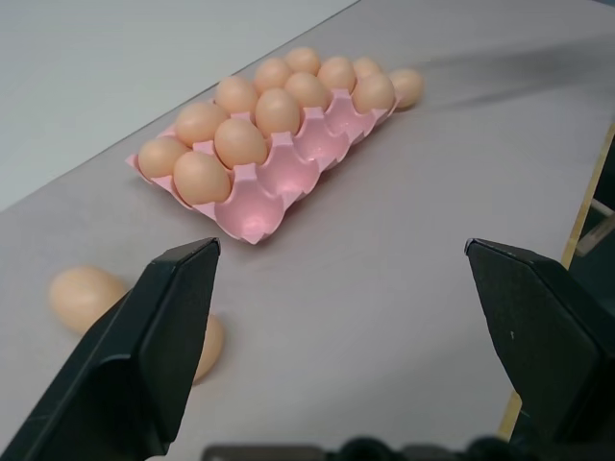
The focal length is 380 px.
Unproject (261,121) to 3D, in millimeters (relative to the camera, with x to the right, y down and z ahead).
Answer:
(-38, -92, 311)

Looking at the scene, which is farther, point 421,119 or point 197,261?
point 421,119

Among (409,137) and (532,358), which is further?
(409,137)

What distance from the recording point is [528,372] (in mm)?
76

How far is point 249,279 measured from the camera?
0.861 ft

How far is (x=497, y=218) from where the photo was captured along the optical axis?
0.302m

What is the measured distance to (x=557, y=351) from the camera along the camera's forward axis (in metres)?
0.067

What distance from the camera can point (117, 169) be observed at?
32.6 centimetres

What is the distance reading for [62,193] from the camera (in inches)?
12.01

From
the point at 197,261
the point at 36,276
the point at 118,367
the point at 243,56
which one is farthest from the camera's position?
the point at 243,56

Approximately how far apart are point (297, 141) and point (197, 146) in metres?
0.081

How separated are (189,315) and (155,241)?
22.1 cm

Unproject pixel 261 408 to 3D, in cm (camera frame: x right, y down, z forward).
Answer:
(-2.6, 9.8, 20.9)

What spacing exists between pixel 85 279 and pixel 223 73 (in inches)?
11.49

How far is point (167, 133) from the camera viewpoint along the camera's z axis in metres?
0.305

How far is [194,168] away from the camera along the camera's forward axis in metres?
0.266

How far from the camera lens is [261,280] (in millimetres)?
262

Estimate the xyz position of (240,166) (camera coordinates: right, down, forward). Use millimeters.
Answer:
(-50, -49, 283)

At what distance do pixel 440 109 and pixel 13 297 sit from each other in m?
0.402

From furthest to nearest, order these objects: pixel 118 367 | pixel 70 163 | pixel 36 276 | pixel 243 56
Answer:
pixel 243 56, pixel 70 163, pixel 36 276, pixel 118 367

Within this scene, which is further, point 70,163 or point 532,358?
point 70,163

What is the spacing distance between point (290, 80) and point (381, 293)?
0.205 meters

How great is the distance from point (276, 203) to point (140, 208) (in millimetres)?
111
